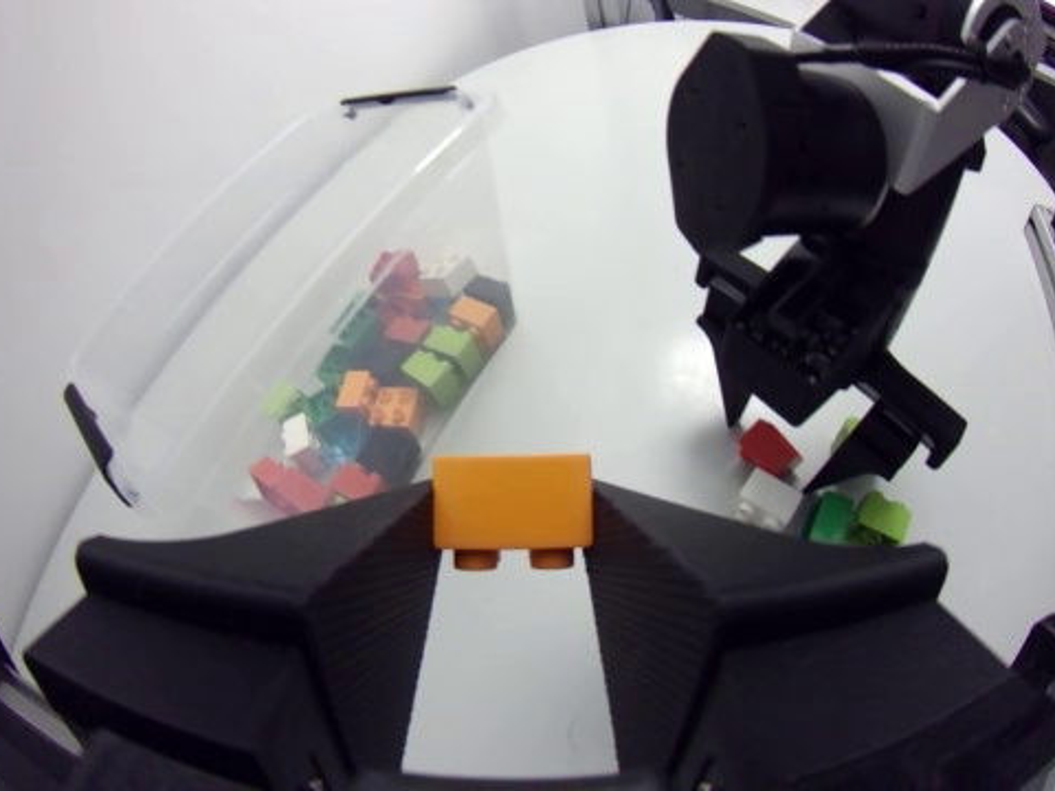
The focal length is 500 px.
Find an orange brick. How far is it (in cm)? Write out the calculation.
Position in the image: (513, 495)
Opposite edges: (512, 453), (512, 550)
Size in pixels = 550 - 453 = 97 px
True size ≈ 1.9 cm
Distance = focal length * true size / size in pixels = 500 * 1.9 / 97 = 9.8 cm
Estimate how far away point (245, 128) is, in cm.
52.2
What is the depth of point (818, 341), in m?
0.160
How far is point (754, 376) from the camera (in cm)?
18.0
